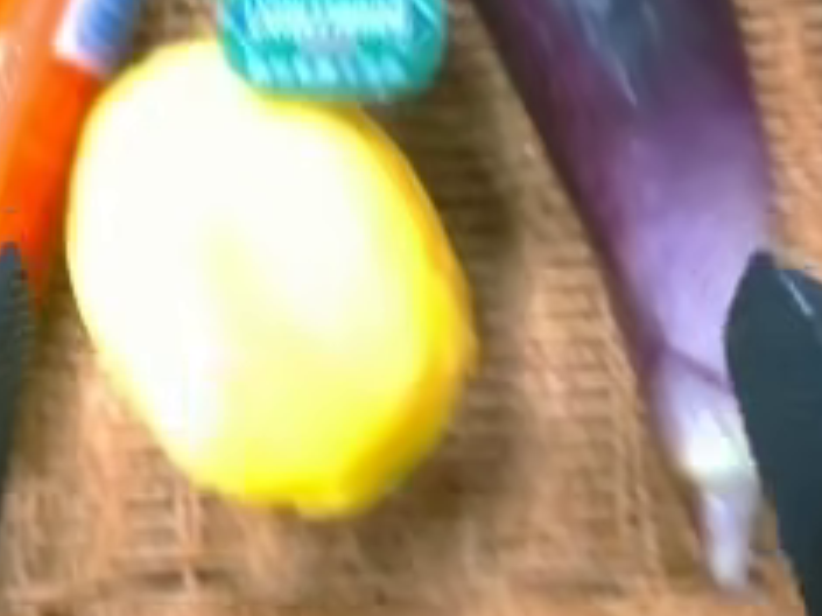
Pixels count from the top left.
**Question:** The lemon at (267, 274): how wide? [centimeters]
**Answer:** about 7.6 cm

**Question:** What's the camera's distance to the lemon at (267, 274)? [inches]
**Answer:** about 6.8 in

